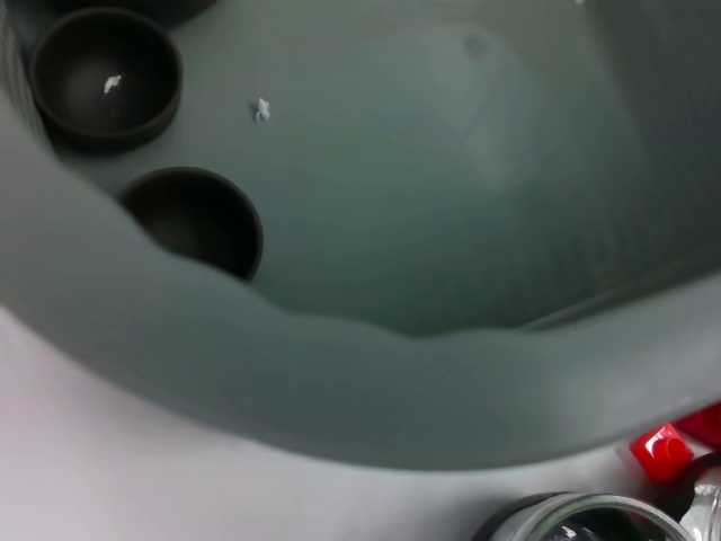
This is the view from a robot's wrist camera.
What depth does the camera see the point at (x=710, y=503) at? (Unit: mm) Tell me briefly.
Around 244 millimeters.

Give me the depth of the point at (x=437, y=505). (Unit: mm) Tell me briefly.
That's 239 millimeters.

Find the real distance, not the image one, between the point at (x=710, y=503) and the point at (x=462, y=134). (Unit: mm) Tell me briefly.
About 164 millimeters.

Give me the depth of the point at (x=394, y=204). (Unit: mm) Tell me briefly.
Its depth is about 265 millimeters.

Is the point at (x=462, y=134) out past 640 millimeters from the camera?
no

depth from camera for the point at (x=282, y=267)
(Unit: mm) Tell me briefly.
Approximately 248 millimeters.

